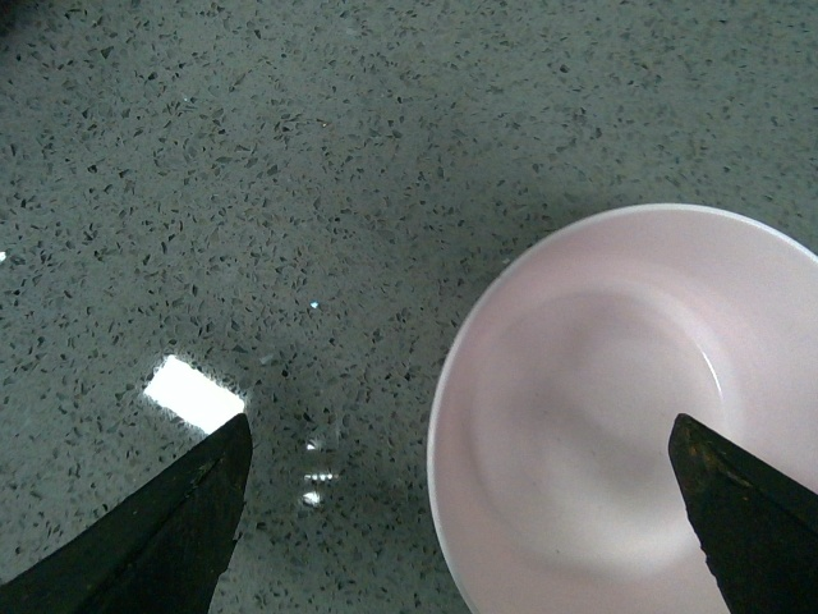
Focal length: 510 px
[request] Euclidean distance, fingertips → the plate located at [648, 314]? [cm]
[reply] 8.8 centimetres.
